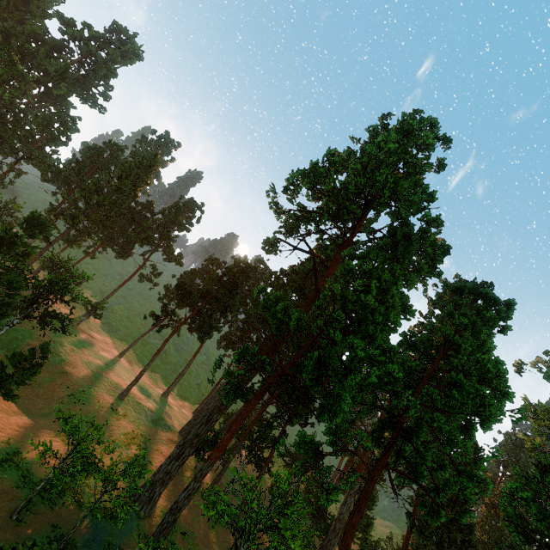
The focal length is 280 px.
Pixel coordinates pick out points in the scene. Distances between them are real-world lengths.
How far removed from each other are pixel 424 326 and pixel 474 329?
2089 centimetres

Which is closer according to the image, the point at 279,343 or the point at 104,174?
the point at 279,343

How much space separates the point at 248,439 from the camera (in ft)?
108

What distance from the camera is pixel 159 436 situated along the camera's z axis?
3328cm

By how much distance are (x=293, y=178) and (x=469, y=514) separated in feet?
91.2

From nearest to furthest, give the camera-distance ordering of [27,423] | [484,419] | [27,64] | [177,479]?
1. [484,419]
2. [27,423]
3. [177,479]
4. [27,64]

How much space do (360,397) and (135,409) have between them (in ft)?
94.5

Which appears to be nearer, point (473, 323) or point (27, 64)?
point (473, 323)

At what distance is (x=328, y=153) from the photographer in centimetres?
2503

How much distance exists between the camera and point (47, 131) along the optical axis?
174 ft

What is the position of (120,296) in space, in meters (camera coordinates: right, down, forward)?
(-39.55, 5.62, 70.50)

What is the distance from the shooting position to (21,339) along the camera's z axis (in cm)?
3119

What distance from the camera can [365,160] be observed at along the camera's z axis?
77.9 feet

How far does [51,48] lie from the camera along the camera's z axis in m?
62.8

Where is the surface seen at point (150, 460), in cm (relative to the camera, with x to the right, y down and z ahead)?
(-1248, 1861, 2764)

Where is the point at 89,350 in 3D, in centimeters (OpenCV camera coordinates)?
(-2643, 1073, 3925)

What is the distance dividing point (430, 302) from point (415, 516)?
26403mm

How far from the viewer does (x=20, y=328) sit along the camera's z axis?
1275 inches

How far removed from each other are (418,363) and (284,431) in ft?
55.5

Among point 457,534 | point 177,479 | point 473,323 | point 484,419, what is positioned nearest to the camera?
point 484,419

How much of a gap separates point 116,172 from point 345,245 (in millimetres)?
52820

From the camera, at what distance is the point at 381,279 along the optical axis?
64.7 feet
